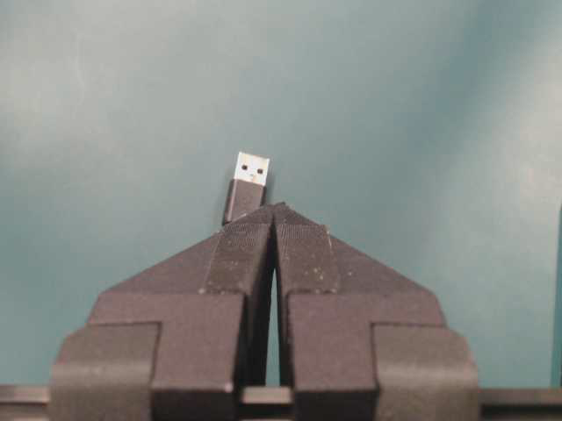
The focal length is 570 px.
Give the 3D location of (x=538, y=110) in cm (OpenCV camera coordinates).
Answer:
(10.6, -4.4, 23.3)

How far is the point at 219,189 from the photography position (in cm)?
20.9

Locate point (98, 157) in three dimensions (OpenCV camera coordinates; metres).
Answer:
(-0.065, -0.022, 0.208)

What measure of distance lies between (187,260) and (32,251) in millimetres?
117

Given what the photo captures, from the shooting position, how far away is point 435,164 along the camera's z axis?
0.22m

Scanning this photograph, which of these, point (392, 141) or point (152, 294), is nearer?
point (152, 294)

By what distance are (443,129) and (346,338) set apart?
168 millimetres

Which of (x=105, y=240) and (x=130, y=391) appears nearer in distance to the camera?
(x=130, y=391)

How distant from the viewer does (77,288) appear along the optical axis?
19.6cm

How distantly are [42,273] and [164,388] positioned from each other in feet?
0.48

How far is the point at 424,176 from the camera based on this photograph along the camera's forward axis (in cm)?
21.8

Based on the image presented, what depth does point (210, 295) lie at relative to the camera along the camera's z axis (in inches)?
3.32

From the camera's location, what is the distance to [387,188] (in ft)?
0.71

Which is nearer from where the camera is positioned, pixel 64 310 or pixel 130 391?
pixel 130 391

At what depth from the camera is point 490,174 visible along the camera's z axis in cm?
22.2

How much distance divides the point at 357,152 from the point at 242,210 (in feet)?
0.17

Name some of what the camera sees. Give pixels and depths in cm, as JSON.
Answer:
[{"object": "USB", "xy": [248, 184], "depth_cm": 20.1}]

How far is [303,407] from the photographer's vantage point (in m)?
0.07
